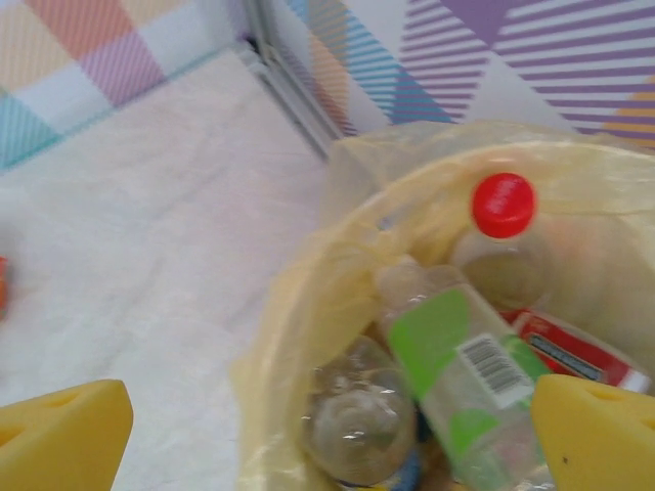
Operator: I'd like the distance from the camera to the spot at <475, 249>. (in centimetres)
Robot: Roughly 25.0 centimetres
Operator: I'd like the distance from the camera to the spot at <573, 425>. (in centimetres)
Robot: Roughly 7.8 centimetres
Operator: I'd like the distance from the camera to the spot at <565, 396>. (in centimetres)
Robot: Roughly 8.1 centimetres
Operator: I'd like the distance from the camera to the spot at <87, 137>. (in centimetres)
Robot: Roughly 56.9 centimetres
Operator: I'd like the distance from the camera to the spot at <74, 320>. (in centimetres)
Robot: Roughly 48.4 centimetres
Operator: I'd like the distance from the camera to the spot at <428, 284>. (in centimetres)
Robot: Roughly 22.8 centimetres
